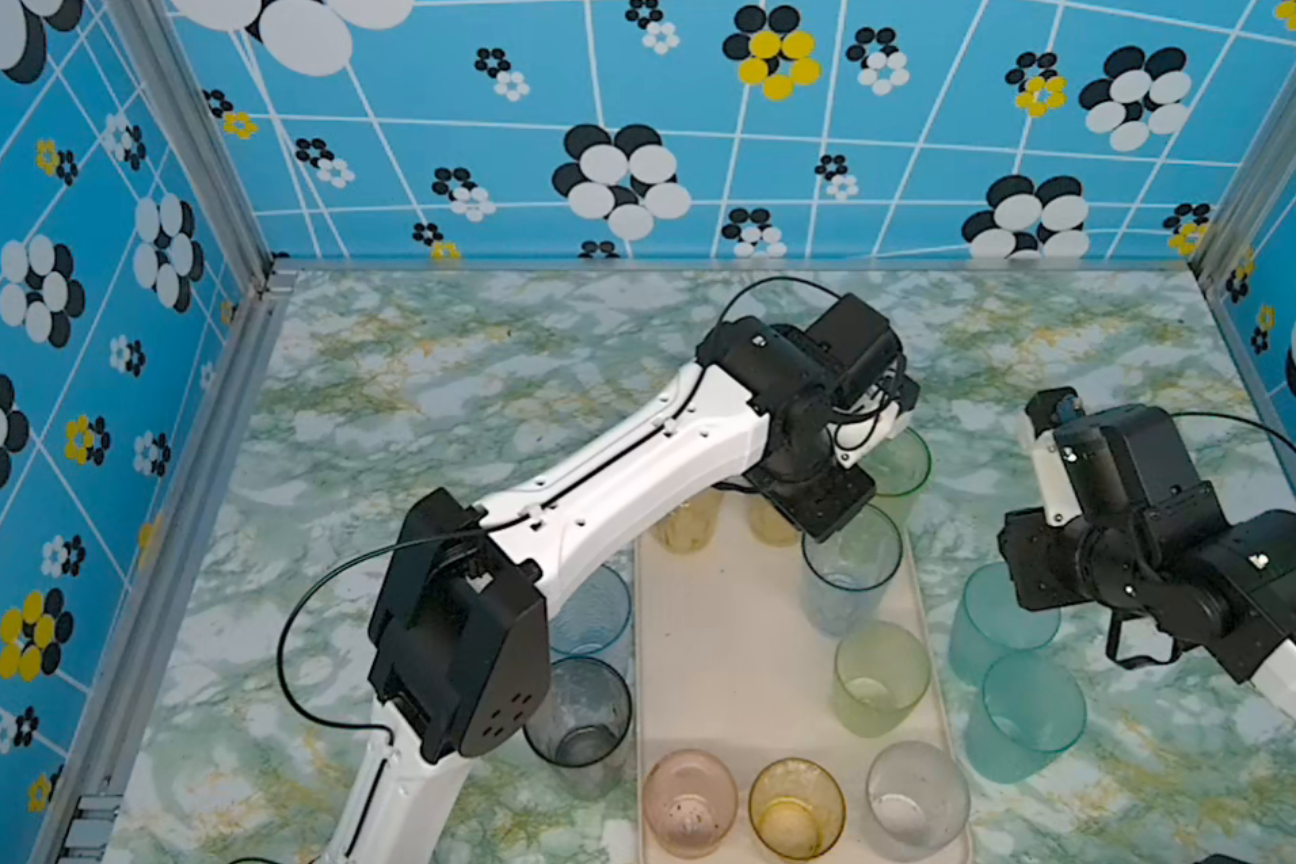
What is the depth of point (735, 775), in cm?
77.2
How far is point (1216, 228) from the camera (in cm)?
121.5
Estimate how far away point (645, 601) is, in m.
0.94
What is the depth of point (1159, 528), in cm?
56.4
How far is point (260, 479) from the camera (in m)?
1.04
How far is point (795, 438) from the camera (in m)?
0.63
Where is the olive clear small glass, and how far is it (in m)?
(797, 811), 0.826 m
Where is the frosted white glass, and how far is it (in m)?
(915, 804), 0.824 m
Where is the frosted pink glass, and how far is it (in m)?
(690, 798), 0.831 m
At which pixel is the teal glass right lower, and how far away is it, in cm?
(1032, 710), 82.8 cm
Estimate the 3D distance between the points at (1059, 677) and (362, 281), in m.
0.88
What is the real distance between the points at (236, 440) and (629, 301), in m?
0.47
